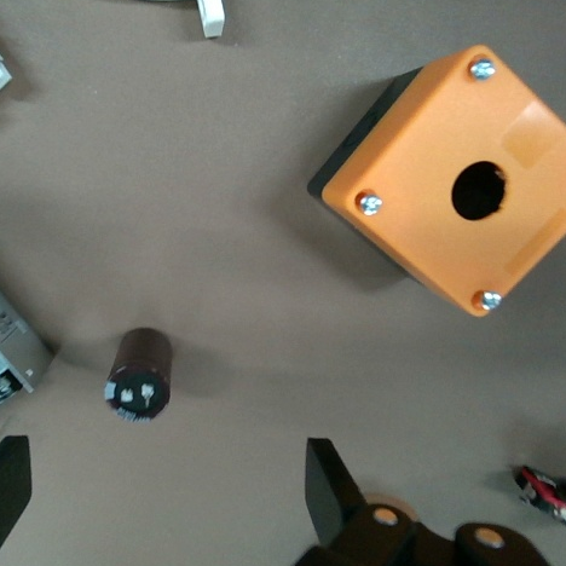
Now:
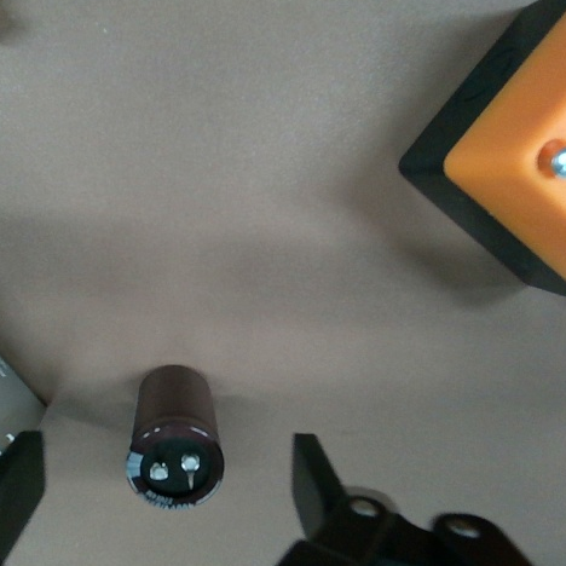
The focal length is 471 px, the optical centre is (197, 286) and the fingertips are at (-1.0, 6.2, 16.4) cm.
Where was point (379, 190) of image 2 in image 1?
[293, 204]
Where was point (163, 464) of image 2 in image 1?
[129, 390]
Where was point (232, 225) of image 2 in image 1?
[187, 228]
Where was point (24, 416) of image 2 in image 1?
[39, 360]
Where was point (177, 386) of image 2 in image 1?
[144, 341]
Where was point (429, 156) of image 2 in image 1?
[318, 185]
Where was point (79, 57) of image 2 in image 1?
[77, 110]
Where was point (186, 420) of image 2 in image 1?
[147, 362]
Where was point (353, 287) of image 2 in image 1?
[277, 273]
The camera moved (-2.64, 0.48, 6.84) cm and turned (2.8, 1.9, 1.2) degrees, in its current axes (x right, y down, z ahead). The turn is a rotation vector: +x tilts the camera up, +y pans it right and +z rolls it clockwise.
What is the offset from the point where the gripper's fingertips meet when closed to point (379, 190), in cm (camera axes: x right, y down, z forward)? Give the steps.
In image 1: (293, 204)
Lens distortion: small
Corrected for the turn = (293, 204) rotated by (-2.8, -1.9, -1.2) degrees = (275, 226)
Parallax in x = 275 - 379 = -104 px
Pixels from centre = 275 - 197 = 78 px
Depth = (focal length * move right - pixels from centre * move ahead) / parallax = (471 * (-2.64) - 78 * 6.84) / (-104) = (-1243.44 - 533.52) / (-104) = -1776.96 / (-104) = 17.1 cm
Right of the camera = (x - centre x) * depth / focal length = (379 - 197) * 17.1 / 471 = 6.6 cm
Down from the camera = (y - centre y) * depth / focal length = (190 - 286) * 17.1 / 471 = -3.5 cm
From the fingertips = (right, down, depth) - fingertips = (6.6, -3.5, 17.1) - (-1.0, 6.2, 16.4) = (7.6, -9.7, 0.7) cm
Would closing now pinch that exact spot? no
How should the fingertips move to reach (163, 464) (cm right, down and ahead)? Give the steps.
In image 1: (129, 390)
Lens distortion: small
Corrected for the turn = (129, 390) rotated by (-2.8, -1.9, -1.2) degrees = (115, 417)
Parallax in x = 115 - 163 = -48 px
Pixels from centre = 115 - 197 = -82 px
Depth = (focal length * move right - pixels from centre * move ahead) / parallax = (471 * (-2.64) - (-82) * 6.84) / (-48) = (-1243.44 - (-560.88)) / (-48) = -682.56 / (-48) = 14.2 cm
Right of the camera = (x - centre x) * depth / focal length = (163 - 197) * 14.2 / 471 = -1.0 cm
Down from the camera = (y - centre y) * depth / focal length = (464 - 286) * 14.2 / 471 = 5.4 cm
From the fingertips = (right, down, depth) - fingertips = (-1.0, 5.4, 14.2) - (-1.0, 6.2, 16.4) = (0.0, -0.8, -2.2) cm
Would closing now pinch that exact spot? maybe
